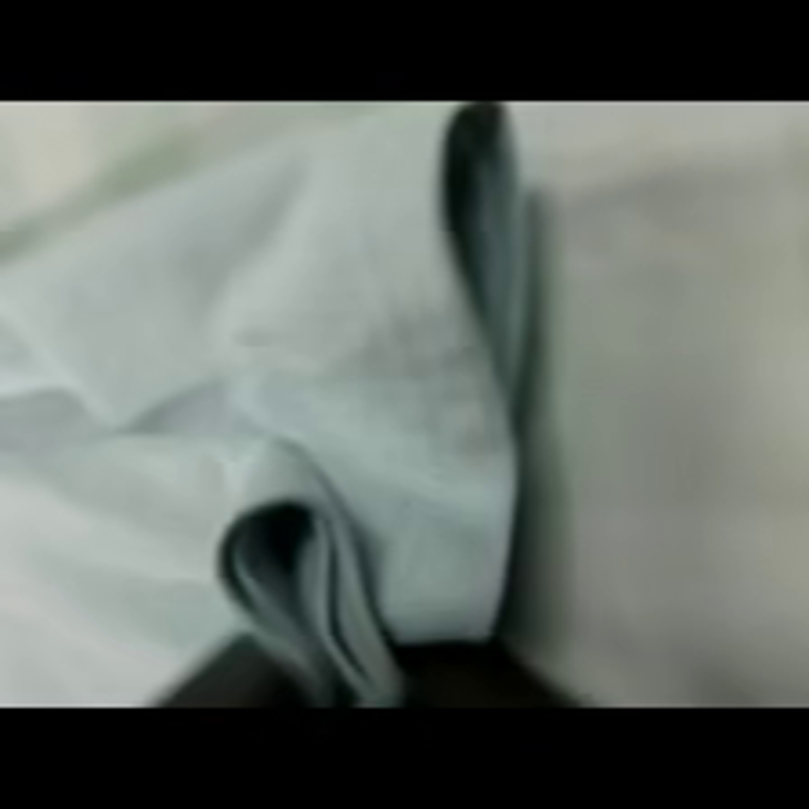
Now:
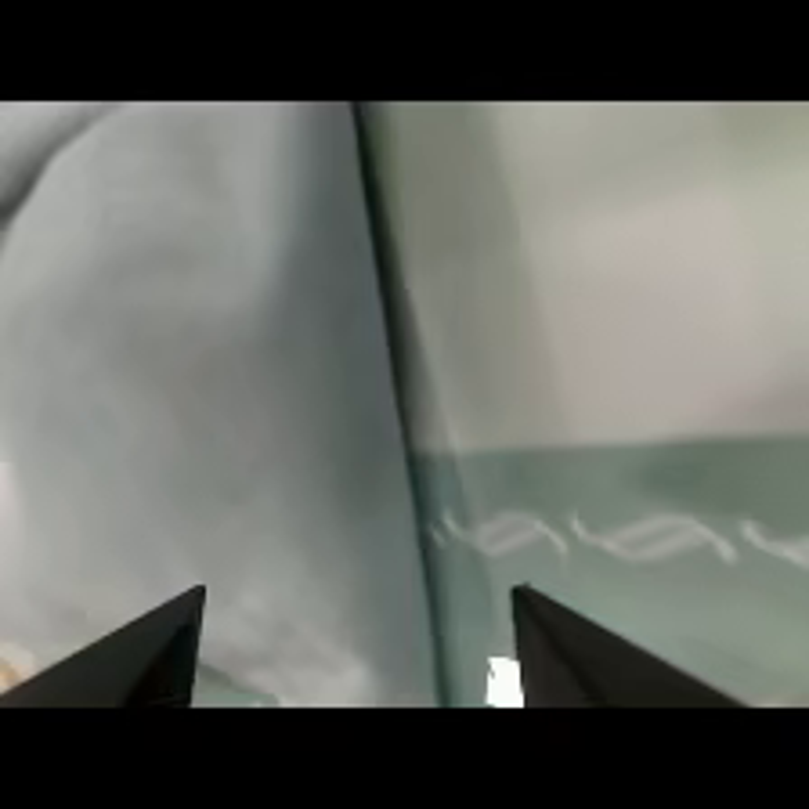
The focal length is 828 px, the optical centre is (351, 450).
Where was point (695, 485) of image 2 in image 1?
out of view
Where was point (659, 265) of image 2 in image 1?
out of view
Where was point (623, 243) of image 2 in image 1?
out of view
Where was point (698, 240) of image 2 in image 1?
out of view
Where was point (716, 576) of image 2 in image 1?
out of view
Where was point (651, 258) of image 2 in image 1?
out of view
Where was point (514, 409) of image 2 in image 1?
out of view
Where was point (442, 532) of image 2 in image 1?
out of view
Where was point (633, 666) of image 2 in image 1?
on the gripper
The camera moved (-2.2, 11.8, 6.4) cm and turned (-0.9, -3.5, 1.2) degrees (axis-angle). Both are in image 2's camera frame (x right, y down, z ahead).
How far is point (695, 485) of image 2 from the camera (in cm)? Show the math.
In image 1: out of view, so can't triangulate
Depth by eye ≈ 14.0 cm
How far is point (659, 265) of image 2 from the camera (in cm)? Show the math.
In image 1: out of view, so can't triangulate
Depth by eye ≈ 13.2 cm
